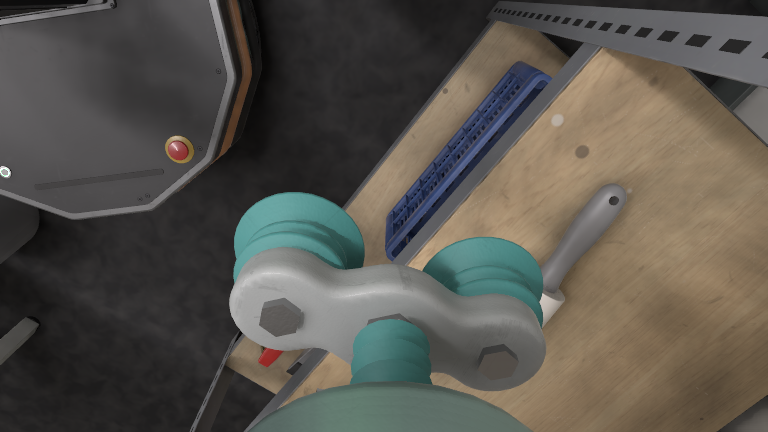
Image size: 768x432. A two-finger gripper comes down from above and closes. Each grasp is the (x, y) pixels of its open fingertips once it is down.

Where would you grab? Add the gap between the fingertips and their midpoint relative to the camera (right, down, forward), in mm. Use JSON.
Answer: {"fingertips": [[167, 135], [191, 163]], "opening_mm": 57, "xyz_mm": [-337, -110, 851]}

